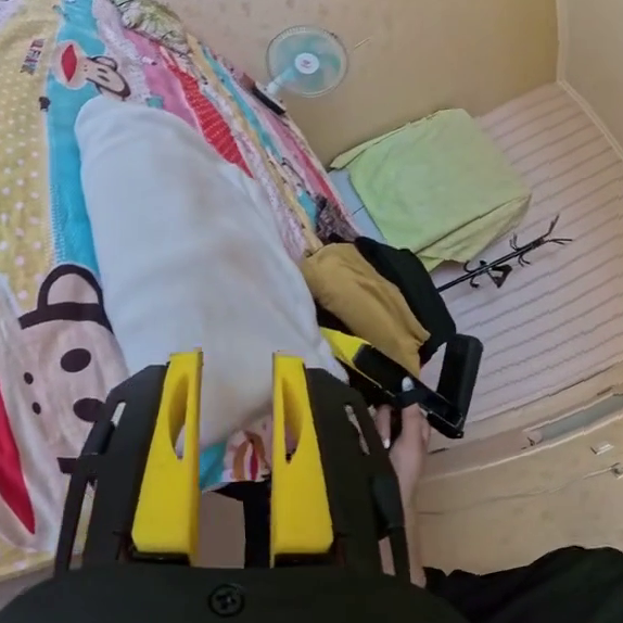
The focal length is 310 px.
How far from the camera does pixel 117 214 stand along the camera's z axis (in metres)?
0.207

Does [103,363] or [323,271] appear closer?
[103,363]

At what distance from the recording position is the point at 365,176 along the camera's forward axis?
2.164 m

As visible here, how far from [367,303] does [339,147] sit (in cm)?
202.4

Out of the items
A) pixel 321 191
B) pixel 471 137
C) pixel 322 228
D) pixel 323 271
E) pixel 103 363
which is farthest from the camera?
pixel 471 137

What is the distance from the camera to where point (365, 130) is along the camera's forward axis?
2.072 meters

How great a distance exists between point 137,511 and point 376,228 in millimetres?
2243

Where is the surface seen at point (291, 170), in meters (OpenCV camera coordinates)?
(-0.048, -0.451, 0.946)

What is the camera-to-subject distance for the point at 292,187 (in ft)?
2.774

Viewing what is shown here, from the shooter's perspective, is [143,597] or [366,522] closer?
[143,597]

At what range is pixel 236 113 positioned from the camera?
81.5 cm

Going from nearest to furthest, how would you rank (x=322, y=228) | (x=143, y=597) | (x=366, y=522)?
(x=143, y=597) → (x=366, y=522) → (x=322, y=228)

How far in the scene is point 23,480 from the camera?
3.98 inches

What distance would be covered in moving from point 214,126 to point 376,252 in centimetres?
47.0

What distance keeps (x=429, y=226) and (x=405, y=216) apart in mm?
173

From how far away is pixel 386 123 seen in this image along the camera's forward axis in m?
2.066

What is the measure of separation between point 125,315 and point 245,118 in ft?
3.057

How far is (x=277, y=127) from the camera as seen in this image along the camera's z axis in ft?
3.789

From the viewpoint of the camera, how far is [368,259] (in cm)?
72.3

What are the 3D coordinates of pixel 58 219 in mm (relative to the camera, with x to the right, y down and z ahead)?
(-199, -86, 190)

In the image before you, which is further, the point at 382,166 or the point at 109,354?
the point at 382,166

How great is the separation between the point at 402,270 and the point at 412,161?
1.712 m

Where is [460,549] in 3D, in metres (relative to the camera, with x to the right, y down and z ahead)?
(0.585, 0.788, 0.821)
